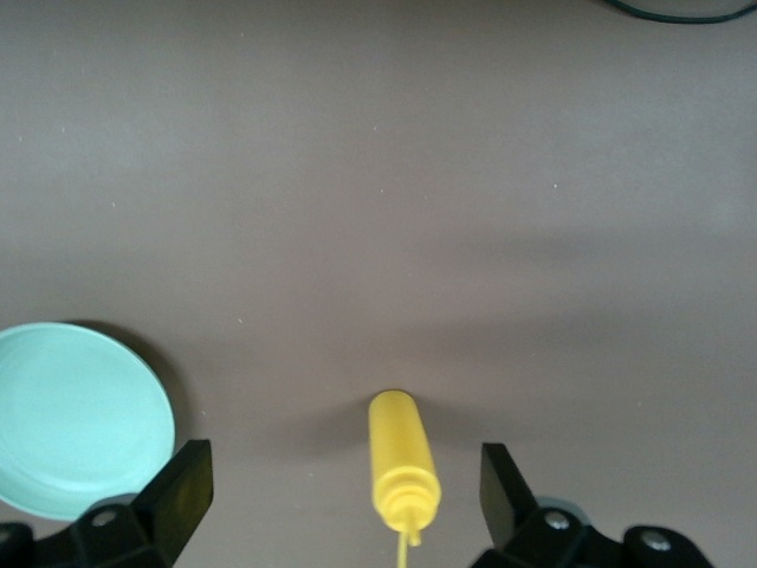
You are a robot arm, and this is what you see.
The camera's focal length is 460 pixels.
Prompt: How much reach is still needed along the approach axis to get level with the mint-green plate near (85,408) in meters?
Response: approx. 0.27 metres

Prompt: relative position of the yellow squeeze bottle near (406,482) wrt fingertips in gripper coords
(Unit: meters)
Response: right 0.03 metres, down 0.10 metres, forward 0.15 metres

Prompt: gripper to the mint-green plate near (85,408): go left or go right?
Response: left

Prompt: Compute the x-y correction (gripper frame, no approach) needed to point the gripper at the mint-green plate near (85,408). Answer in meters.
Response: left 0.27 metres, down 0.09 metres

